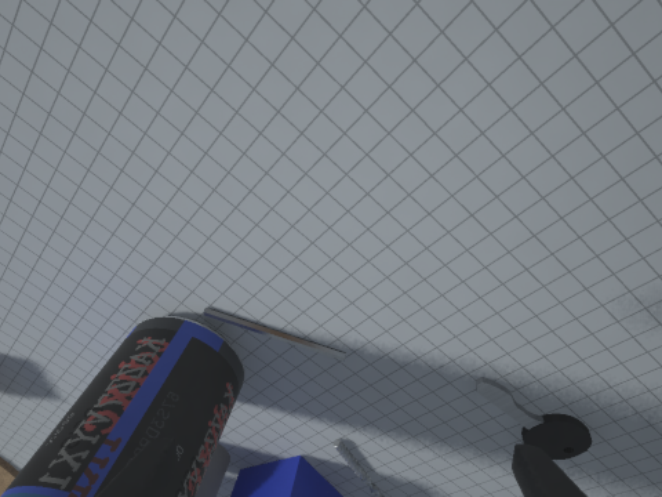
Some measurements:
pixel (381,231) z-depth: 0.142 metres
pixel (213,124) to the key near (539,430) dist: 0.169 metres
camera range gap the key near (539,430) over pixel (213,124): 0.043 metres
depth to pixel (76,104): 0.136 metres
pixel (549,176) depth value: 0.122 metres
